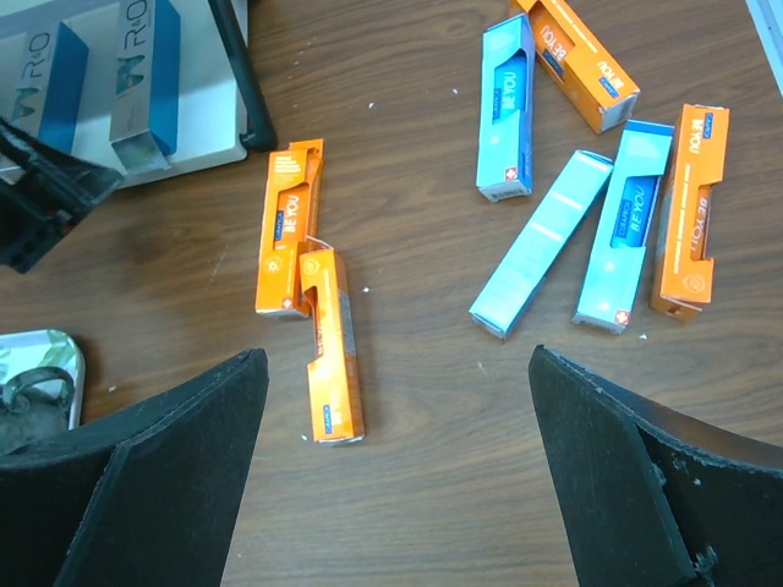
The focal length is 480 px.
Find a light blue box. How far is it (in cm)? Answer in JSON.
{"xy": [515, 281], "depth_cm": 36.9}
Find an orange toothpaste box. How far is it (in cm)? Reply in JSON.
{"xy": [683, 265], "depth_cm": 34.6}
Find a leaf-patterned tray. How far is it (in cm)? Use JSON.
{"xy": [33, 349], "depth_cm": 50.1}
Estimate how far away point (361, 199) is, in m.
0.461
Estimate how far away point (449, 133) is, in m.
0.457
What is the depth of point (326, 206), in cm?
46.8
